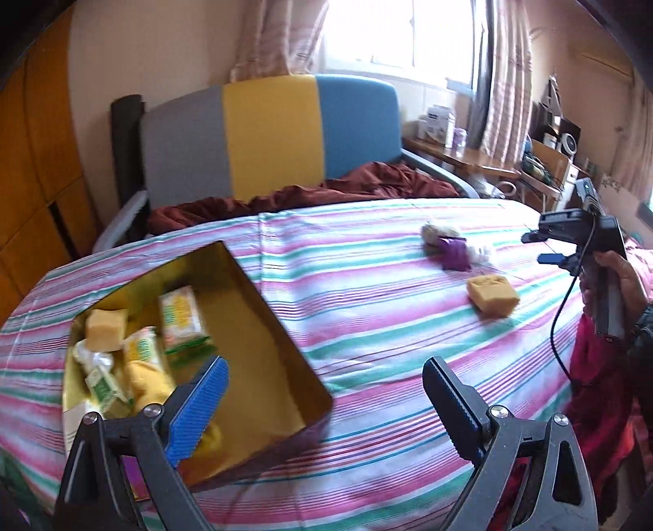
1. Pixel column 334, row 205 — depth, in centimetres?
Looks like 53.3 cm.
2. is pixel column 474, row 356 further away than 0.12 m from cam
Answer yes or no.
Yes
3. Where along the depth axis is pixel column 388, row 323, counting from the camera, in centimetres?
Roughly 29.0 cm from the viewpoint.
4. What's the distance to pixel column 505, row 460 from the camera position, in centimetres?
Looks like 4.1 cm.
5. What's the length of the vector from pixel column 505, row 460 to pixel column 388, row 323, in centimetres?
I get 25.1 cm.
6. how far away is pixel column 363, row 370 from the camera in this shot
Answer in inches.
Estimated at 9.6 in.
